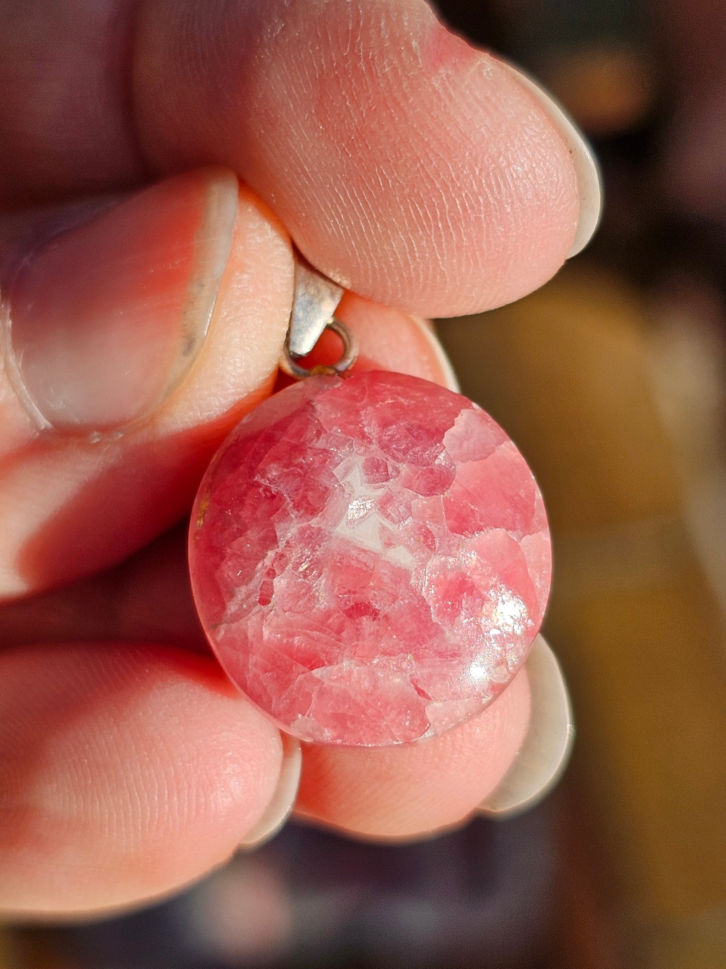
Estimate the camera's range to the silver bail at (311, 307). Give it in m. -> Roughly 0.073 m from the viewpoint.
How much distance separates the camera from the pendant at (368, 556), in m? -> Roughly 0.065 m from the viewpoint.
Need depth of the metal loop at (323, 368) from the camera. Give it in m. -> Its depth is about 0.073 m.
